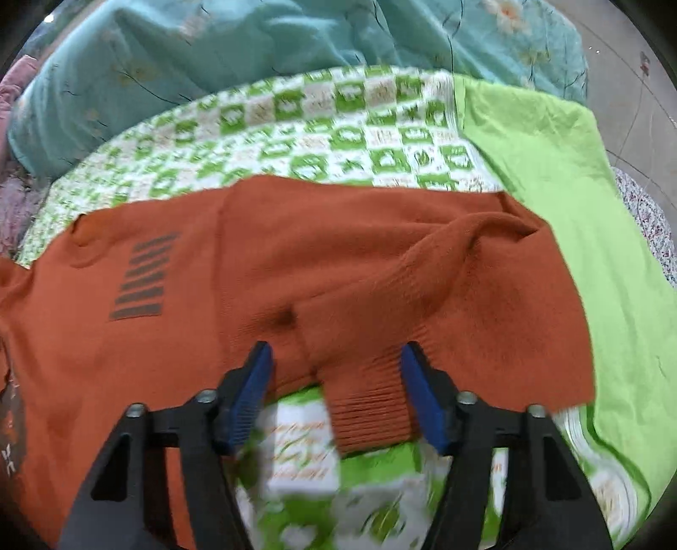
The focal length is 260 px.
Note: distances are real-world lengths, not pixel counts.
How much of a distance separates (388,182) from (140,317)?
24.1cm

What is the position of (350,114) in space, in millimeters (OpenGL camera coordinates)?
(19, 212, -287)

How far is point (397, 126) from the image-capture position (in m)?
0.274

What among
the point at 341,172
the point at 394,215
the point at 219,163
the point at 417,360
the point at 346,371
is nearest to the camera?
the point at 417,360

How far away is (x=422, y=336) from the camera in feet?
0.404

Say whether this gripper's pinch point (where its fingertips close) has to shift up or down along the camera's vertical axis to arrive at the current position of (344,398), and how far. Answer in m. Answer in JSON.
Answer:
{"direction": "down", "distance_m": 0.020}

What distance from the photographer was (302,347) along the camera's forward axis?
13.4 cm

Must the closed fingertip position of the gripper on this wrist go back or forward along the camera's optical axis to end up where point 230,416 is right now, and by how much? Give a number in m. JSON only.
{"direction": "back", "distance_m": 0.060}

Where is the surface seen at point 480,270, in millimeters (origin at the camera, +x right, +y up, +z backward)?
(81, 6, -131)

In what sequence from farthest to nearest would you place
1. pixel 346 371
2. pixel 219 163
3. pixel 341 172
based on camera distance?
pixel 219 163
pixel 341 172
pixel 346 371

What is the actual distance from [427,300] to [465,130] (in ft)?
0.891

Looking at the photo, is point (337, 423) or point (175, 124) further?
point (175, 124)

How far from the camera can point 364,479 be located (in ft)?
0.316

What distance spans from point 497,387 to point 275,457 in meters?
0.116

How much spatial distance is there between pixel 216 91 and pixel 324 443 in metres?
0.444

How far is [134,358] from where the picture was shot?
0.456 ft

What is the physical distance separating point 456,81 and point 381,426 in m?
0.406

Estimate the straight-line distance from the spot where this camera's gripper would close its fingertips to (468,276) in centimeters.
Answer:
8.3

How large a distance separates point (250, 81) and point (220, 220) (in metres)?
0.256

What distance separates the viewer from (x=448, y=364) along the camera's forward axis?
11.4 centimetres

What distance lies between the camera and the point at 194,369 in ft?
0.427

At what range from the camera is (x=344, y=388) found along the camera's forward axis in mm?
119

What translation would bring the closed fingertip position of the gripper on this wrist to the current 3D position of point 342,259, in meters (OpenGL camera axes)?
(0.003, 0.049, -0.023)

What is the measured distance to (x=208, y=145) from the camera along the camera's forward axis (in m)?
0.298

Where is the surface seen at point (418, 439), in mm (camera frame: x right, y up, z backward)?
(39, -74, -102)

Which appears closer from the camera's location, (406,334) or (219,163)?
(406,334)

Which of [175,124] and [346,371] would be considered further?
[175,124]
